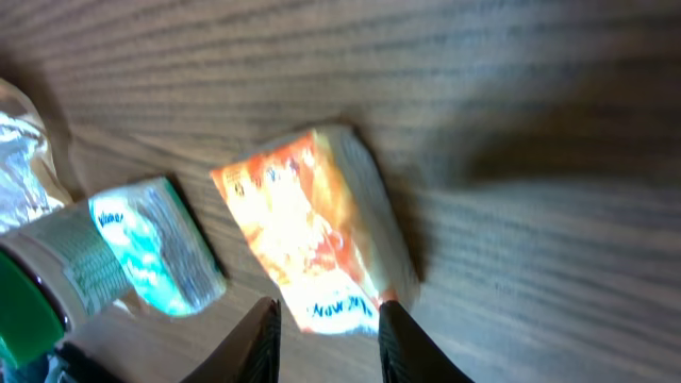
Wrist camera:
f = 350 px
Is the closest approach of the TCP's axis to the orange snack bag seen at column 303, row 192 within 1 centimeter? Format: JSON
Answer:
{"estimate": false}
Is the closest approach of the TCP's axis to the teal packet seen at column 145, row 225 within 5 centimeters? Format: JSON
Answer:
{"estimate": false}
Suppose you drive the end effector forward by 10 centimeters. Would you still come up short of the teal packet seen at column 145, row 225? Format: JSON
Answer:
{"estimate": false}
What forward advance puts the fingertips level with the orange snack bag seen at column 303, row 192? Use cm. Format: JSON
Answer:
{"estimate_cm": 2.6}
